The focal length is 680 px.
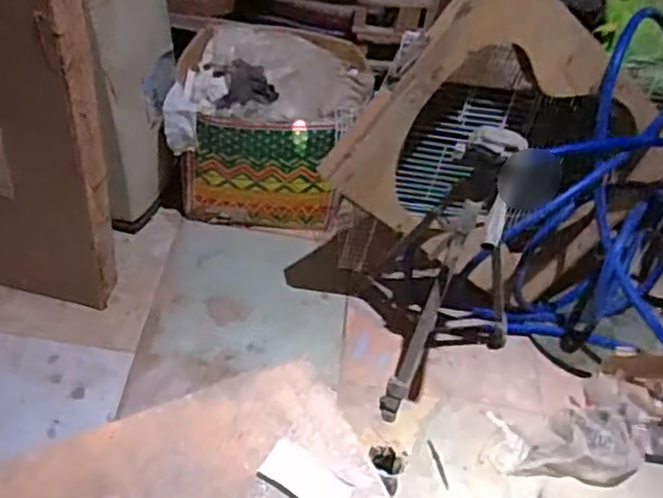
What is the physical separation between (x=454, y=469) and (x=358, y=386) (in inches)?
9.08

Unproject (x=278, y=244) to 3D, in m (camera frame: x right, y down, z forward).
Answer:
(-0.127, -0.007, 1.592)

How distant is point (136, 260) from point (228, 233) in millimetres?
236

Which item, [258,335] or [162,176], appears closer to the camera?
[258,335]

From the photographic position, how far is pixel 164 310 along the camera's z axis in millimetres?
1367

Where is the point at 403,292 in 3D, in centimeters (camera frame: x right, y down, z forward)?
(14.1, 9.3, 140.1)

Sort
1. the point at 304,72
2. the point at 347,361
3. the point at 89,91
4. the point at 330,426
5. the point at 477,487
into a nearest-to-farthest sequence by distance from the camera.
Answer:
the point at 330,426, the point at 89,91, the point at 477,487, the point at 347,361, the point at 304,72

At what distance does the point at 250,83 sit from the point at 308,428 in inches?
35.05

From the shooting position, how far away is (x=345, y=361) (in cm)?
134.0

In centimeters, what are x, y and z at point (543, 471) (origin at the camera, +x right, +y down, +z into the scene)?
(37.7, 40.1, 123.1)

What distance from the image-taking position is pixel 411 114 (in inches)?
45.98

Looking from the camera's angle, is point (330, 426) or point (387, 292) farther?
point (387, 292)

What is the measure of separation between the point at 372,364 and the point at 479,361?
0.220 meters

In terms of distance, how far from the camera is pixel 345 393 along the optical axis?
4.231 feet

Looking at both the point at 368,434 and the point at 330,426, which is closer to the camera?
the point at 330,426

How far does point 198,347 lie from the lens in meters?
1.303

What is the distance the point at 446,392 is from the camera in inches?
52.92

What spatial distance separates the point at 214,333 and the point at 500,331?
56.5 cm

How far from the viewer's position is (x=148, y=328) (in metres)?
1.327

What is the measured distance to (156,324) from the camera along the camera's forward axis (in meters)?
1.336

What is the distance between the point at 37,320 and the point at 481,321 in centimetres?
87.9

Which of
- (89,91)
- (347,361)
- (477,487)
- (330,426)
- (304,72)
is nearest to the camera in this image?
(330,426)

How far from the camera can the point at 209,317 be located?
1.371m
